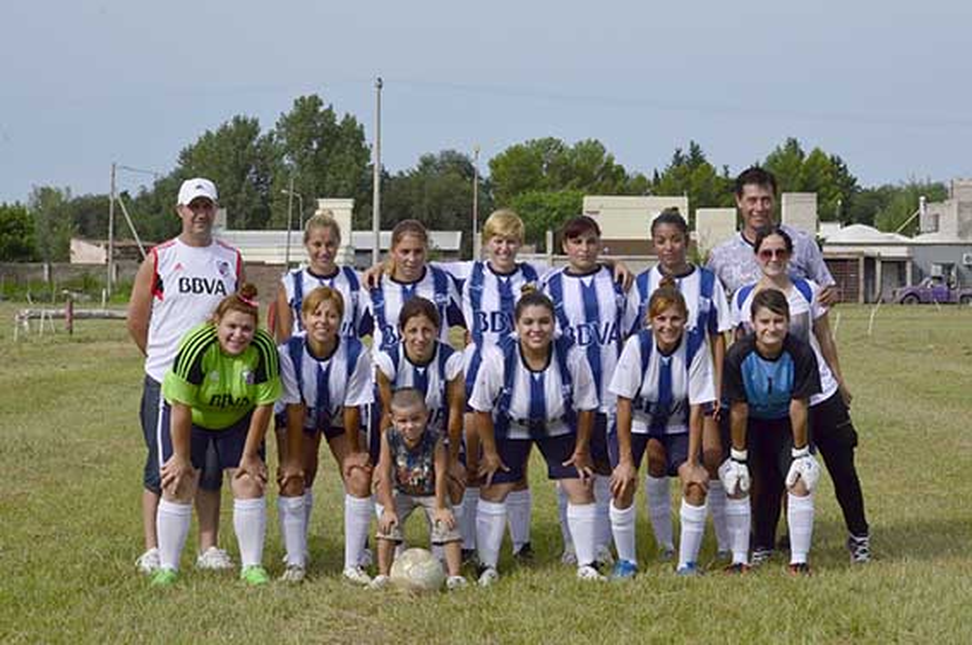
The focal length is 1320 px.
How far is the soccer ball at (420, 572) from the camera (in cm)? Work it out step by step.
Opposite edges: (389, 575), (445, 575)
Actual size ≈ 26.3 cm
Size in the image = 445 - 389 = 56 px
Distance from the camera = focal length · actual size / size in the image = 1320 · 26.3 / 56 = 619.9 cm
